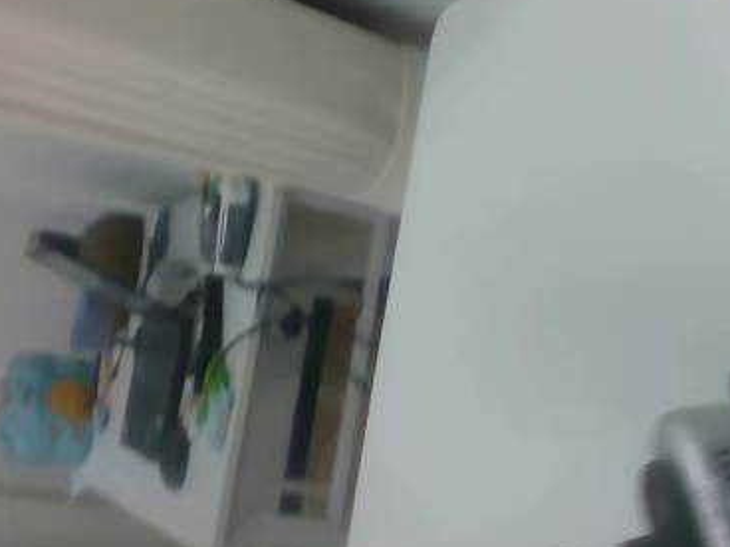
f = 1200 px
Measured from the camera, the spot at pixel (350,264) is 1.98 metres away.
From where the picture was taken, the spot at pixel (76,444) is about 2.62 metres away.
The z-distance from the camera to the spot at pixel (82,218) is 2.70 metres.
The distance from the camera to the spot at pixel (38,312) exceeds that to the spot at pixel (219,318) by 0.95 metres.
The camera sees the spot at pixel (725,234) at a depth of 0.55 metres.
From the lens, the spot at pixel (102,240) is about 2.51 metres away.
